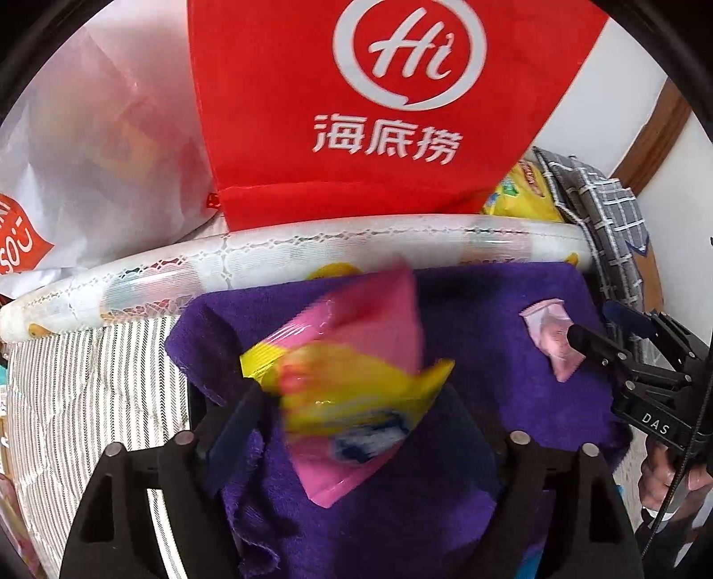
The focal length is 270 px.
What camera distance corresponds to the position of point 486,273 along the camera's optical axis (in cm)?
18.3

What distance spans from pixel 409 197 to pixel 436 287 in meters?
0.072

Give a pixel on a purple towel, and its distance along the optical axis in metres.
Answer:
(481, 365), 0.179 metres

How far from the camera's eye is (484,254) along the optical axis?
0.179m

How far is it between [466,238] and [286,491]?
0.641 ft

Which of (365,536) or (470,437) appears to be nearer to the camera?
(470,437)

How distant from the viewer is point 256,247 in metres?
0.141

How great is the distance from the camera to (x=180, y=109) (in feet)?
0.450

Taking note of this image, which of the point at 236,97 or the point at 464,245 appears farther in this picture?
the point at 464,245

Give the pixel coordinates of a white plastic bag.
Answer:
(103, 134)

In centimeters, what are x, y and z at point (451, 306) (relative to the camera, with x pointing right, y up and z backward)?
(7.3, 0.2, -19.1)

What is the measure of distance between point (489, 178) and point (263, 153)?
168 mm

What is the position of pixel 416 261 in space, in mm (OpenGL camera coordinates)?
(41, 30, -167)

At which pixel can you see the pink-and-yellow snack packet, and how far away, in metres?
[357, 379], 0.110 metres

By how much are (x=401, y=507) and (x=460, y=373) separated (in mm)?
96

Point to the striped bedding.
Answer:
(94, 392)

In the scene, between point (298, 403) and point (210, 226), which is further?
point (210, 226)

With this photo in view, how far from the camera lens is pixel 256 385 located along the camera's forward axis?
0.100m

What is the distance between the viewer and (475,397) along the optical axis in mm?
168

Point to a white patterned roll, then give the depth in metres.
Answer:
(276, 258), 0.144 metres

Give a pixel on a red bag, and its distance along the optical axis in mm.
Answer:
[357,112], 126 mm

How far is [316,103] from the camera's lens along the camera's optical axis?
117mm

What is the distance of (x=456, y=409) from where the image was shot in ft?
0.284
